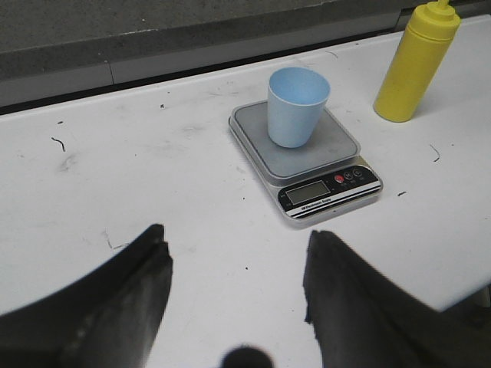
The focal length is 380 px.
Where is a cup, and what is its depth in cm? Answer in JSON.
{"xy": [299, 91], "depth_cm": 48.5}
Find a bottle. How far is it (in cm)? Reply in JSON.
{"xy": [433, 23], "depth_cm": 48.7}
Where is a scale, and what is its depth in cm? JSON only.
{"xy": [319, 180], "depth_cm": 48.3}
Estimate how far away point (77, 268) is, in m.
0.40
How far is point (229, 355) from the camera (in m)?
0.36
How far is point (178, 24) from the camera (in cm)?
57.6
